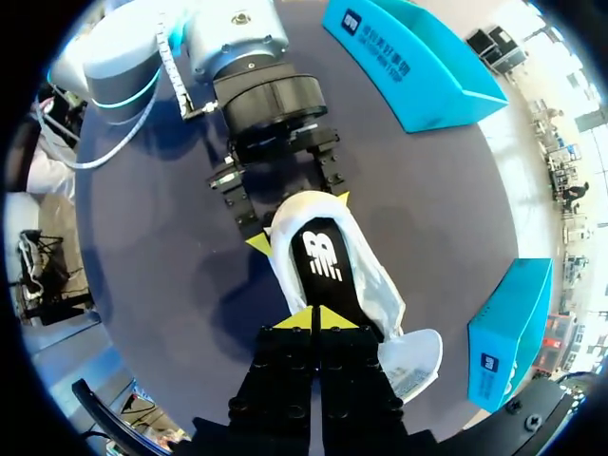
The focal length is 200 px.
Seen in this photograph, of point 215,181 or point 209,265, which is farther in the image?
point 209,265

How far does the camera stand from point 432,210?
0.968ft

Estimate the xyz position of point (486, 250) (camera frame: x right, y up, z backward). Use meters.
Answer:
(0.381, -0.037, -0.329)

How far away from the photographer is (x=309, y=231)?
8.08 inches

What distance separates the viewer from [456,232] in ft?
1.005

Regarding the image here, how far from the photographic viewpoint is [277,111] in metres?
0.095

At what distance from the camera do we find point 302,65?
26.3 centimetres

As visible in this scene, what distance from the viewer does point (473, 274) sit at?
315 mm

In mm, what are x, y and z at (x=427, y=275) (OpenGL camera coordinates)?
(180, -68, -286)

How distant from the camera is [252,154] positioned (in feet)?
0.526

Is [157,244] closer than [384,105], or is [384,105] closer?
[157,244]

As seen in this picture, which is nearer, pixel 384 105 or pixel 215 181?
pixel 215 181

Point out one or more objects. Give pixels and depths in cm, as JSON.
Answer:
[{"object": "insole", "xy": [323, 262], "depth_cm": 20.8}]

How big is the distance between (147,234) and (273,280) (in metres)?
0.192

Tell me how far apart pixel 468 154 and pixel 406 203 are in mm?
256

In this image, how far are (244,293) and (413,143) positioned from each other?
353mm

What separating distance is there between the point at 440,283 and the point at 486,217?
0.218 meters

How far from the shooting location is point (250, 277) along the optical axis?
0.232 m
